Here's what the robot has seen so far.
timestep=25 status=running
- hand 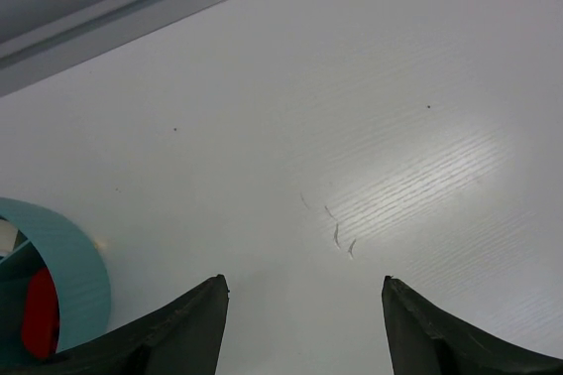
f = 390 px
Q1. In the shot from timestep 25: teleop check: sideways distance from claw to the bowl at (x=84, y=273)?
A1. 149 mm to the left

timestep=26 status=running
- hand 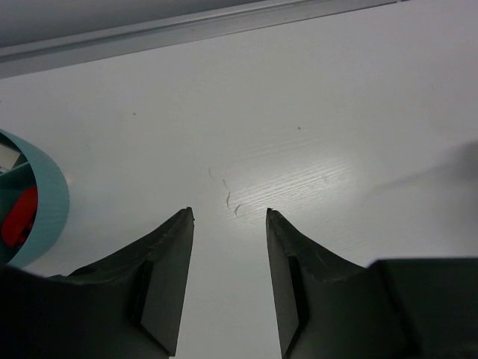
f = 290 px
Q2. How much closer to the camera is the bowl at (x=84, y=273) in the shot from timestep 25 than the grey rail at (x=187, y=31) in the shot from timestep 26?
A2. 149 mm

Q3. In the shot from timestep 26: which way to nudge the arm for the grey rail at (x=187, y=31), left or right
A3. left

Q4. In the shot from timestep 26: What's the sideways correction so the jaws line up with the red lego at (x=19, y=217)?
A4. 204 mm to the left

